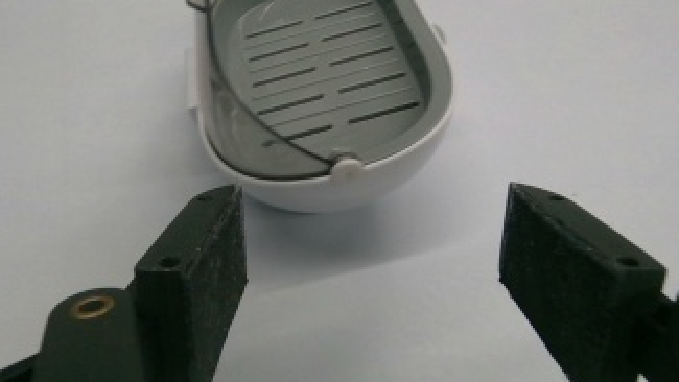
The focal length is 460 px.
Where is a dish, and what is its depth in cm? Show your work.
Pixel: (326, 76)
Edges: (195, 76), (452, 76)
Size in the image = 452 − 195 = 257 px
Actual size ≈ 9.3 cm
Depth = focal length × actual size / size in the image = 460 × 9.3 / 257 = 16.6 cm
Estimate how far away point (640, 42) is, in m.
0.28
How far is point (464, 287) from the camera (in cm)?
16.7
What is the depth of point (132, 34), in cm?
24.0
